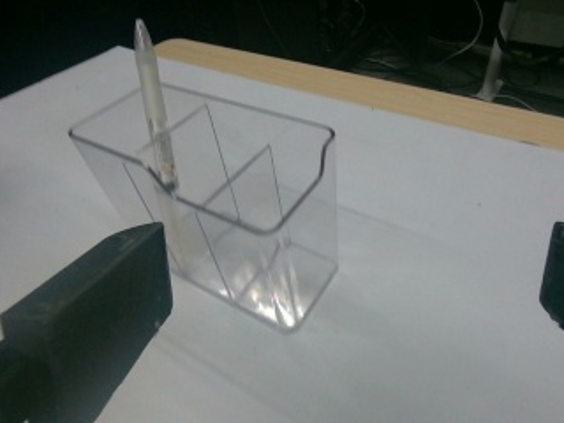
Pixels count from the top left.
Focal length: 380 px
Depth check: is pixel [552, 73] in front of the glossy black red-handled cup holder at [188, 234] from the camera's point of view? I can't tell, because I don't see any glossy black red-handled cup holder.
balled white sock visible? No.
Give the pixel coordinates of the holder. [240, 233]
